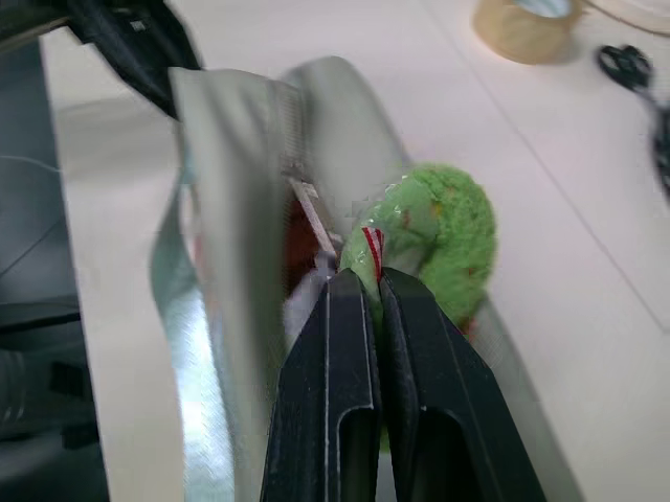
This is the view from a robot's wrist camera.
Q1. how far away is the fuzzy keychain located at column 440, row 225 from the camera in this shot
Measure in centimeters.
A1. approx. 10.9cm

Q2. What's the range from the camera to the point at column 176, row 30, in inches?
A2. approx. 6.8in

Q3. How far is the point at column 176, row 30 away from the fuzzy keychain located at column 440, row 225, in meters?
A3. approx. 0.141m

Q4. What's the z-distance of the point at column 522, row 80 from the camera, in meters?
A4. approx. 0.436m

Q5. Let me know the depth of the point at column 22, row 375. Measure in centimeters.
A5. approx. 42.6cm

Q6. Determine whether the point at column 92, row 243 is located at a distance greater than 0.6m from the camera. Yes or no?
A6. no

